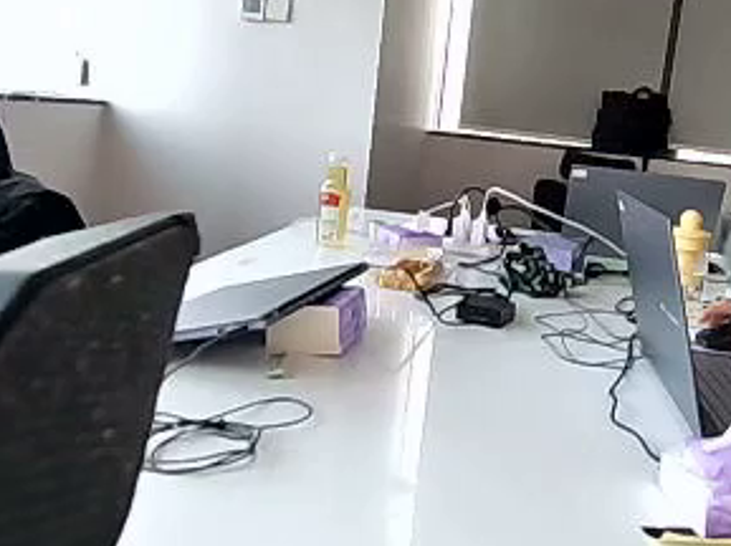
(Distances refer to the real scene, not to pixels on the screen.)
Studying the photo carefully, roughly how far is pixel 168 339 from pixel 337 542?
1.690 feet

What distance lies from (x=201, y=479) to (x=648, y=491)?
1.241ft

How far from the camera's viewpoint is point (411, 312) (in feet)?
3.918

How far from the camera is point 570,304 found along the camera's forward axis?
1.280 meters

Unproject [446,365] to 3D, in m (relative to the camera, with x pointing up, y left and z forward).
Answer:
(-0.115, -0.102, 0.969)

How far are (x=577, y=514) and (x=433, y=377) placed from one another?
1.020 ft

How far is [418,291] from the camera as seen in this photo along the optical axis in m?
1.278

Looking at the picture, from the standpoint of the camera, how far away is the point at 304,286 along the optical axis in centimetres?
97.8

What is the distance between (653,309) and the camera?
2.973ft

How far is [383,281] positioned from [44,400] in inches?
48.90

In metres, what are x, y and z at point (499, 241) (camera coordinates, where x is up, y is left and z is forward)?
(0.068, -0.289, 1.641)

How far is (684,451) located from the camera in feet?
2.108

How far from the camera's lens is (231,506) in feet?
2.045

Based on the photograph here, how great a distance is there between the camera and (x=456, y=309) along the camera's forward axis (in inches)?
47.28

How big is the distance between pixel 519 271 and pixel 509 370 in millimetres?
382

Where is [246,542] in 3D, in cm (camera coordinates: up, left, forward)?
(-18.6, 7.9, 57.8)

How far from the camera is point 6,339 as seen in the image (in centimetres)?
7.1

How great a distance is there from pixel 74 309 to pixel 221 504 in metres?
0.579
